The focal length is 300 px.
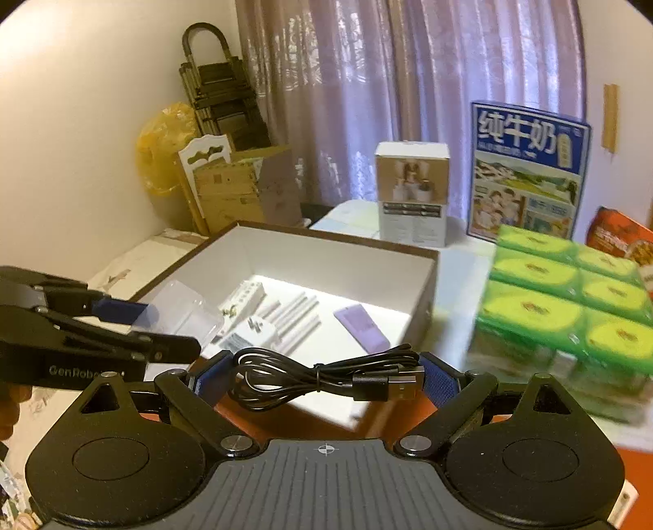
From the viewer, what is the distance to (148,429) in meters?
0.05

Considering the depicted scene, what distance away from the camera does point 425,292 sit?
0.31 metres

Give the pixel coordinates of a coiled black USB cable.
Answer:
(323,377)

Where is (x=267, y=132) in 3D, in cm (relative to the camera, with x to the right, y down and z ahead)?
(-39.6, -99.7, 184.7)

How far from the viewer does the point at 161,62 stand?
1.20 metres

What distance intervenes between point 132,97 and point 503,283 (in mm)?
1783

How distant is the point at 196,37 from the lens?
1297mm

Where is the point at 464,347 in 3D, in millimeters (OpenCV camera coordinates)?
(184, 88, 374)

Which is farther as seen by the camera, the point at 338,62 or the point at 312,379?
the point at 338,62

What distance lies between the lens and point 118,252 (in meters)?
1.40

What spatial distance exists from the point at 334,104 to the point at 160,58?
3.466 ft

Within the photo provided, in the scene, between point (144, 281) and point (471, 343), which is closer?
point (471, 343)

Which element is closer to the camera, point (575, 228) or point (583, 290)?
point (583, 290)

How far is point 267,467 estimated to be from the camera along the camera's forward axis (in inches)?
1.96

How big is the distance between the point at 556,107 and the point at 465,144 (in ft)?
1.67

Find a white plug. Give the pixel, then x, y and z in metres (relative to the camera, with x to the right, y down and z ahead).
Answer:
(255, 330), at (-0.095, 0.067, 0.403)

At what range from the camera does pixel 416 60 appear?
3.541 ft

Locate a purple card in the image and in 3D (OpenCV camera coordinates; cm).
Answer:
(359, 328), at (4.4, 6.2, 40.0)

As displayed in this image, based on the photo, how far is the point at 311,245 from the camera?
1.485ft

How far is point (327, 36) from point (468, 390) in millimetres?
1742
